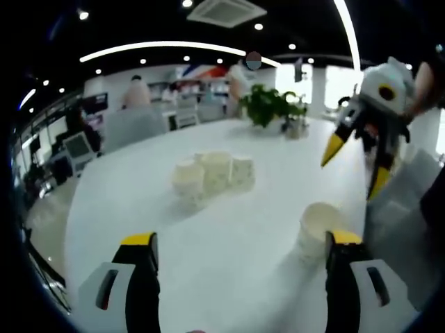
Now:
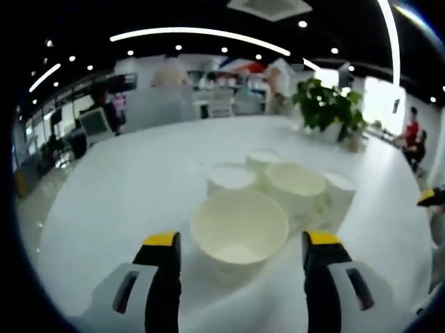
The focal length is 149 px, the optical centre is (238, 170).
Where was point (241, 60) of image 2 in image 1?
[203, 66]
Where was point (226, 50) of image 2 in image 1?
[188, 58]
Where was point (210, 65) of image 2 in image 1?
[174, 75]
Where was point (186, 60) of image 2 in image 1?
[151, 72]
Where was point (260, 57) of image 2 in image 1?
[221, 61]
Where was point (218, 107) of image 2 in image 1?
[185, 116]
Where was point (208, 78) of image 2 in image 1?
[172, 89]
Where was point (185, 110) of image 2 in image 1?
[155, 125]
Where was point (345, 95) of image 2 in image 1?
[281, 95]
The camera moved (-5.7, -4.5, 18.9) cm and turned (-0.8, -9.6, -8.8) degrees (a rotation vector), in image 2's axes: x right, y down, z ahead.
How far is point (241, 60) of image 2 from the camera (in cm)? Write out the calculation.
In image 1: (203, 66)
Lens distortion: too large to triangulate
Depth ≈ 434.4 cm
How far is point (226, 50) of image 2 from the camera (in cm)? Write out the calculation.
In image 1: (188, 58)
Lens distortion: too large to triangulate
Depth ≈ 392.4 cm
